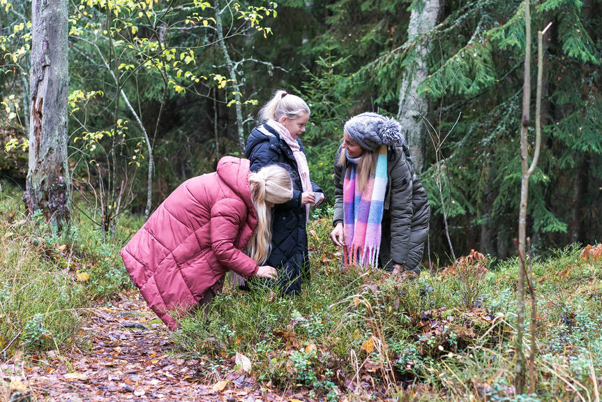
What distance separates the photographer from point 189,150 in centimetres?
1241

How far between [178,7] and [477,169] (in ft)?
17.0

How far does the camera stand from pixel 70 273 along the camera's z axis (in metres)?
5.33

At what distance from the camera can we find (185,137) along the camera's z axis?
12.9 m

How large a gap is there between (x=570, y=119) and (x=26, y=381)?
7.88 m

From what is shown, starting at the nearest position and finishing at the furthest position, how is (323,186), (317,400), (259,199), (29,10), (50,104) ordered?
1. (317,400)
2. (259,199)
3. (50,104)
4. (323,186)
5. (29,10)

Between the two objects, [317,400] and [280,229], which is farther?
[280,229]

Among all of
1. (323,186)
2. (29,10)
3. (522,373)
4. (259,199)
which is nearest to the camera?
(522,373)

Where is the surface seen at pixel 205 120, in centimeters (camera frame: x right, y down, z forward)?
(-251, -212, 1339)

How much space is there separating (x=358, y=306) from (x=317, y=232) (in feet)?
8.97

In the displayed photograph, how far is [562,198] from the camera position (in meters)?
12.1

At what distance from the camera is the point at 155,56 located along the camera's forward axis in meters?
6.91

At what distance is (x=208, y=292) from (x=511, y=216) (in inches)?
303

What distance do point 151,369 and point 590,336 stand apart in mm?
3083

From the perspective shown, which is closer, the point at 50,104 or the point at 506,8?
the point at 50,104

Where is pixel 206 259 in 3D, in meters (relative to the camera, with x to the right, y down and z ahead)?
(-0.70, 0.43, 3.74)

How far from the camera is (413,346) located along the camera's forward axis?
3.23m

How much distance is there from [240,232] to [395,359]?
1.41 metres

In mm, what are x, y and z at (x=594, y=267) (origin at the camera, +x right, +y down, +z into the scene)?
(3309, 751, 5746)

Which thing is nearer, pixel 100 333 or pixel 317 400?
pixel 317 400

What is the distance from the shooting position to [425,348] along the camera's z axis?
3305 millimetres

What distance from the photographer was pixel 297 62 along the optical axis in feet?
41.3

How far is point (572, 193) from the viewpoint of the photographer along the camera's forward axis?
11430 millimetres
